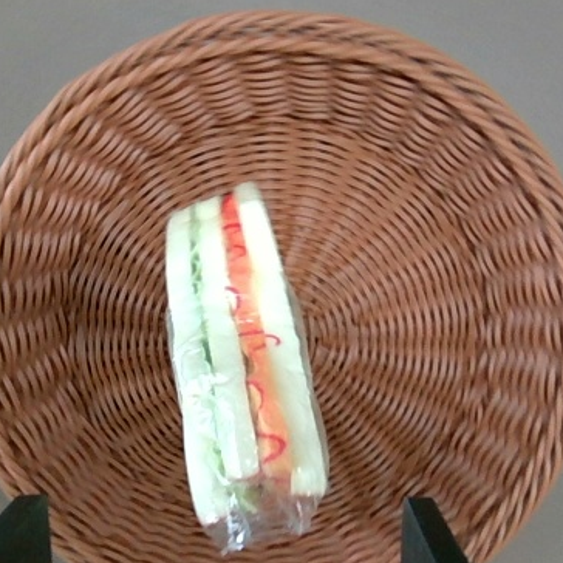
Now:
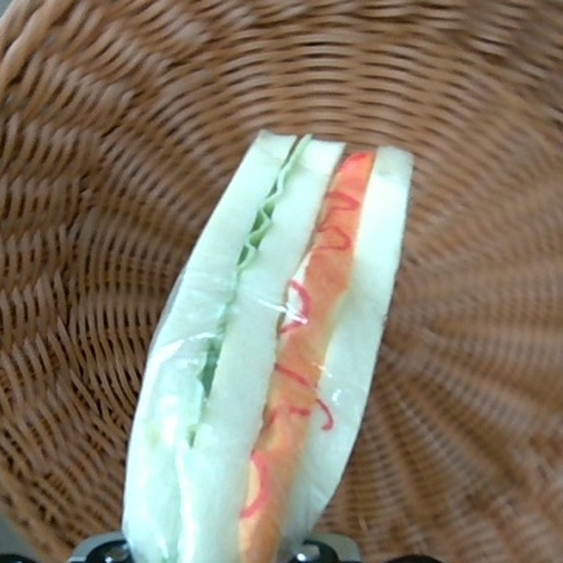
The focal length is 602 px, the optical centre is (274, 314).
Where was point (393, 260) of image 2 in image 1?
[282, 289]
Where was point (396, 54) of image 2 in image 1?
[257, 142]
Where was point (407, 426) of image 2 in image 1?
[370, 404]
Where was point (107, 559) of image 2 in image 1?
on the gripper
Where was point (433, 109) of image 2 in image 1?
[297, 169]
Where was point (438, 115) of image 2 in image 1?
[302, 172]
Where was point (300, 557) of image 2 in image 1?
on the gripper
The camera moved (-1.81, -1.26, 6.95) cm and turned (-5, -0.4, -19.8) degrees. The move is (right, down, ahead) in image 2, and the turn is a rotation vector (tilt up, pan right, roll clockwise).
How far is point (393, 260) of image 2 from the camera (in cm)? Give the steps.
Match in image 1: (282, 289)
Lens distortion: small
With the camera's turn undone = (282, 289) rotated by (5, 0.4, 19.8) degrees = (303, 242)
Parallax in x = 303 - 393 = -90 px
Pixels from centre = 303 - 274 = 29 px
Depth = (focal length · move right - pixels from centre · move ahead) / parallax = (602 · (-1.81) - 29 · 6.95) / (-90) = (-1089.62 - 201.55) / (-90) = -1291.17 / (-90) = 14.3 cm
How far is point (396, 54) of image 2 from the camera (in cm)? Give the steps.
Match in image 1: (257, 142)
Lens distortion: small
With the camera's turn undone = (257, 142) rotated by (5, 0.4, 19.8) degrees = (331, 90)
Parallax in x = 331 - 396 = -65 px
Pixels from centre = 331 - 274 = 57 px
Depth = (focal length · move right - pixels from centre · move ahead) / parallax = (602 · (-1.81) - 57 · 6.95) / (-65) = (-1089.62 - 396.15) / (-65) = -1485.77 / (-65) = 22.9 cm
